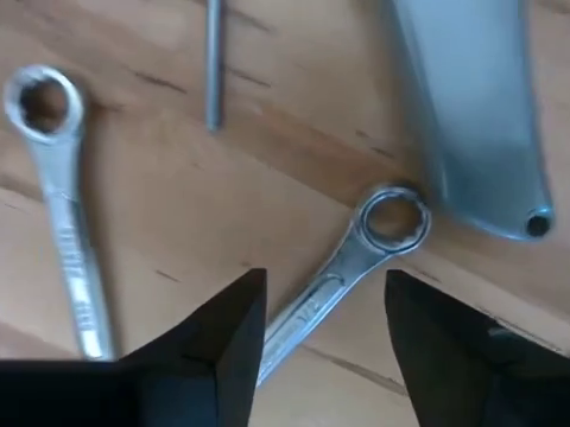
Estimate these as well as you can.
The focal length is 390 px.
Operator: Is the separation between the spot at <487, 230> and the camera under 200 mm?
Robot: yes
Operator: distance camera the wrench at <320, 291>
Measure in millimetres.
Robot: 118 mm
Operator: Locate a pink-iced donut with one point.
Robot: not in the image
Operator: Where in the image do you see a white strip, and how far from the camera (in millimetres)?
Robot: not found
